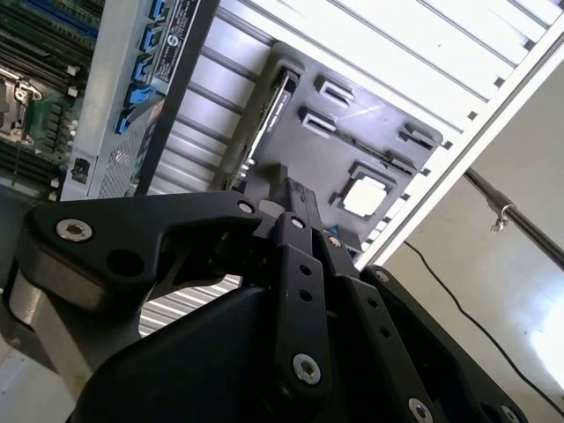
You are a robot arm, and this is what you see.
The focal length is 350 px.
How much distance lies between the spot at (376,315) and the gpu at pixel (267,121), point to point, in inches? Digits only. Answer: 10
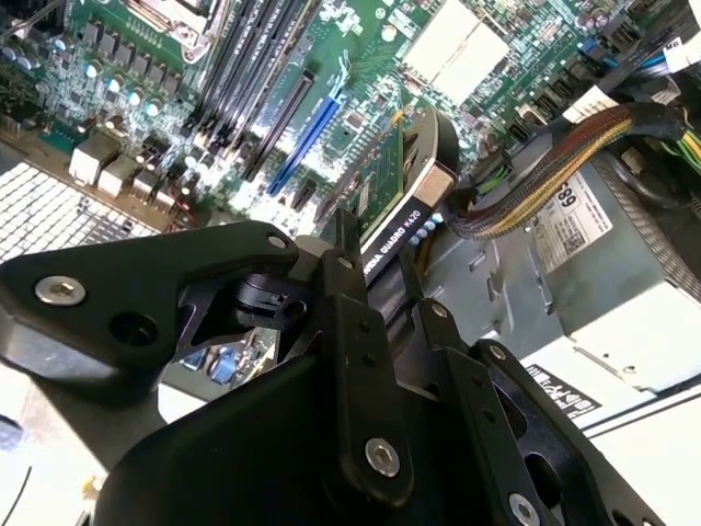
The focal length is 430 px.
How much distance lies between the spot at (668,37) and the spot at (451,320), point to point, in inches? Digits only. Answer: 7
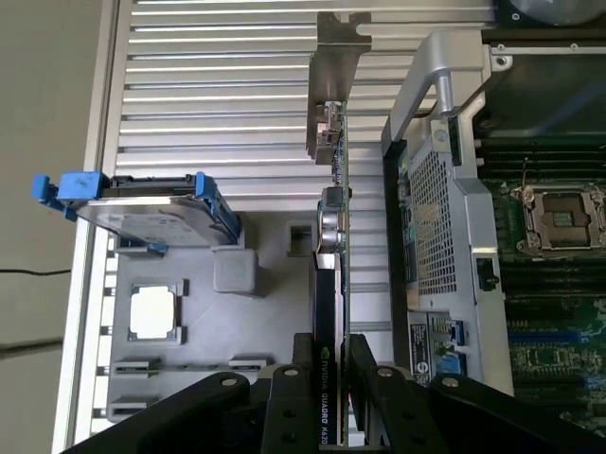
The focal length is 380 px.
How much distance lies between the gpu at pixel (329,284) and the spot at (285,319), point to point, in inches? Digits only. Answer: 9
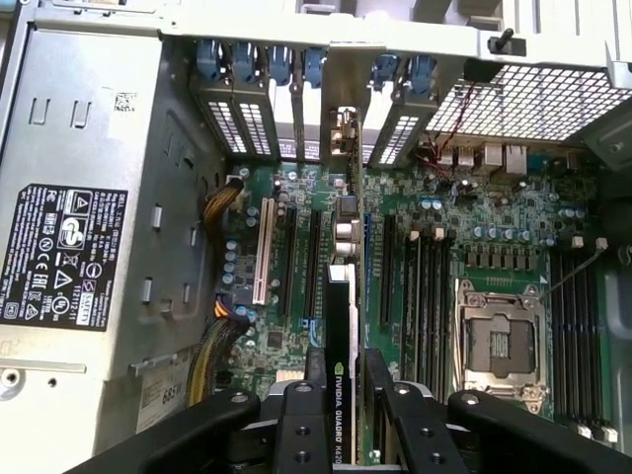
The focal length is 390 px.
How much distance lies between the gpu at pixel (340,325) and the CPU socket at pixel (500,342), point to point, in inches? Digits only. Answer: 9
